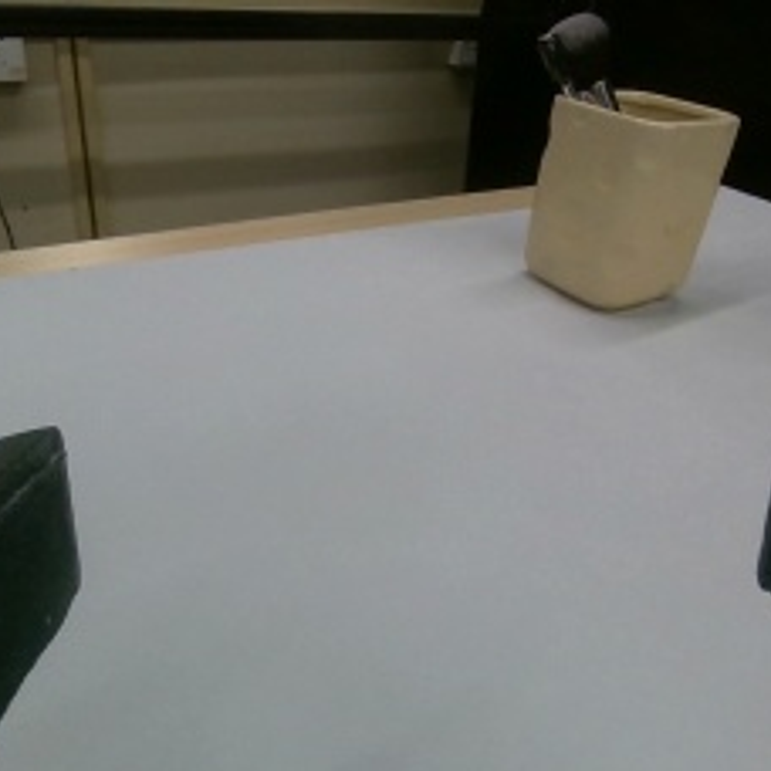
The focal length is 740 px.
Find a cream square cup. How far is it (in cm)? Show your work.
Pixel: (630, 167)
Endpoints: (539, 179), (706, 220)
Span in the image = √((706 - 539)² + (220 - 179)²) = 172 px
Real span ≈ 9.8 cm
Depth = focal length × real span / span in the image = 740 × 9.8 / 172 = 42.2 cm
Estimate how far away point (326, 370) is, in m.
0.355
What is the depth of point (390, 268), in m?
0.466
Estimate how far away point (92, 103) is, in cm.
141.5
